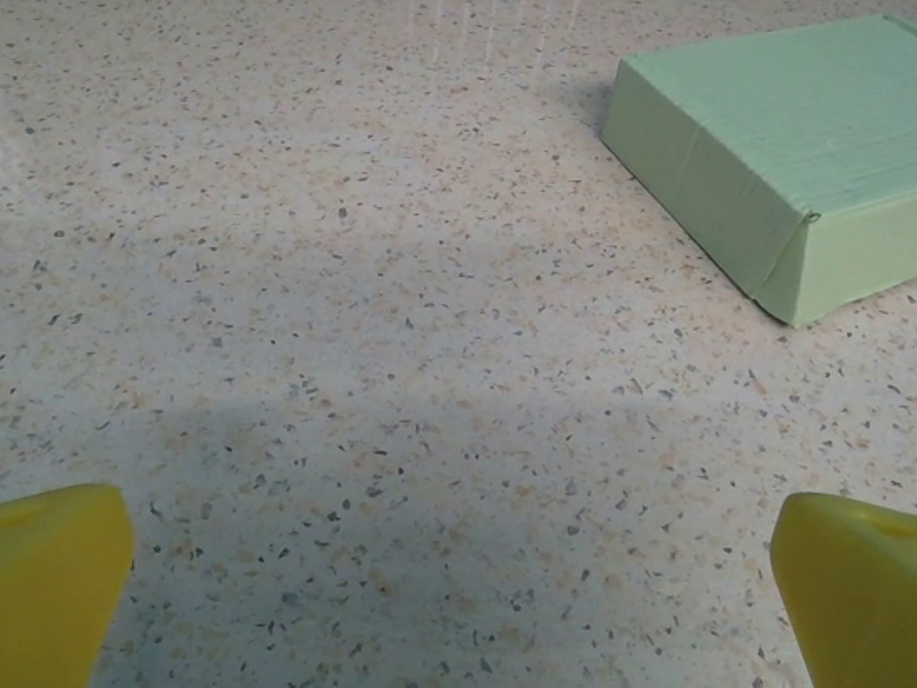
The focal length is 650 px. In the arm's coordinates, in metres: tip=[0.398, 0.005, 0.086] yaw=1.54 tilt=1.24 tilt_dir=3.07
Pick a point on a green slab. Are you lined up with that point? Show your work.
Green slab: pixel (810, 152)
Spot straight below the gripper: (420, 662)
Gap right in the picture ~ 0.127 m
Gap up in the picture ~ 0.148 m
Picture right, in the arm's axes = (cos(yaw), sin(yaw)) = (cos(1.54), sin(1.54)) = (0.031, 1.000)
Picture up, in the arm's axes = (-sin(yaw), cos(yaw)) = (-1.000, 0.031)
Move = gap right * picture right + gap up * picture up = 0.127 * (0.031, 1.000) + 0.148 * (-1.000, 0.031) = (-0.144, 0.132) m
Goal = tip + move = (0.398, 0.005) + (-0.144, 0.132) = (0.254, 0.137) m
Distance to move = sqrt((-0.144)**2 + 0.132**2) = 0.195 m
Lined up (within 0.02 m)? 0.195 >= 0.02, so no
